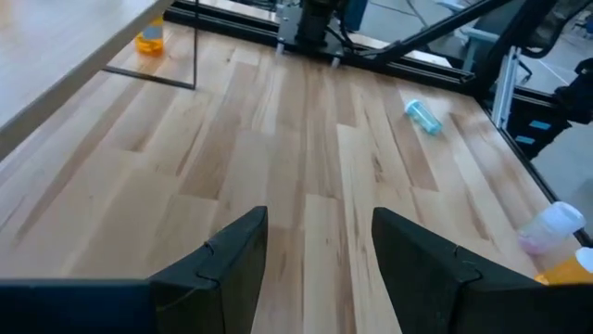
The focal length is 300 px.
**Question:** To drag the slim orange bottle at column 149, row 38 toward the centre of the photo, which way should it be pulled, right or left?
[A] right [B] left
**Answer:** A

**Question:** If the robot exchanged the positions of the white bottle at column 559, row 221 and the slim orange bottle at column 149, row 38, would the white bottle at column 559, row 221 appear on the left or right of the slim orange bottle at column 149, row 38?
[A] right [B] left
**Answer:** B

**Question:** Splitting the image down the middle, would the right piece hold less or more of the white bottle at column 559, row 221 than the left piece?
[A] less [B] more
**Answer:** B

